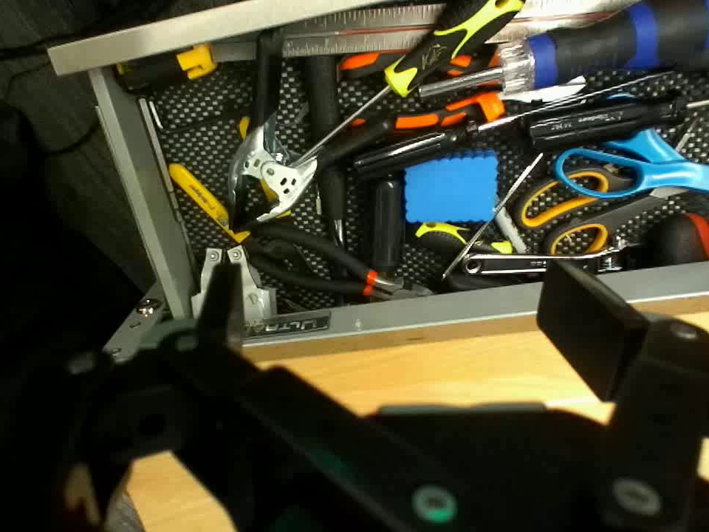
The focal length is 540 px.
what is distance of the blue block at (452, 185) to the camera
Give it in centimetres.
38.6 centimetres
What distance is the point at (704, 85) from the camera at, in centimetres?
38.0 centimetres
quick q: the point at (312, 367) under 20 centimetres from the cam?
No
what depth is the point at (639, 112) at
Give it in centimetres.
36.8 centimetres
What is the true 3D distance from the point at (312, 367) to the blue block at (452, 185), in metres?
0.165 metres
